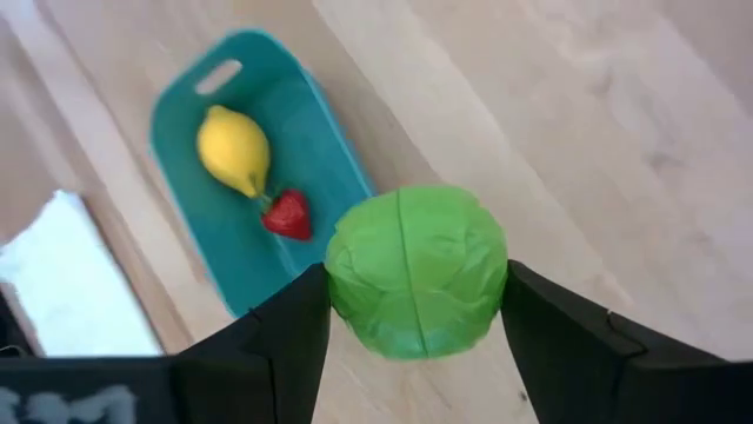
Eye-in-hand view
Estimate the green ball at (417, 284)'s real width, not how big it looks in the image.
4.3 cm

